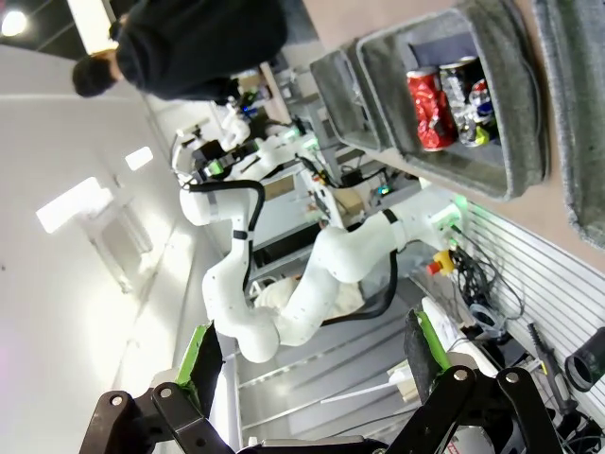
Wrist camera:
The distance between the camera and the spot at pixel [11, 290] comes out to 1.35m.
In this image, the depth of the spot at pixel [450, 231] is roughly 0.89m.
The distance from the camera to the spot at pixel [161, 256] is 3.39m.
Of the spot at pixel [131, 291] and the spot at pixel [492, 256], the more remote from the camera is the spot at pixel [131, 291].
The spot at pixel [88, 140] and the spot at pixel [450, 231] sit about 3.22m from each other.
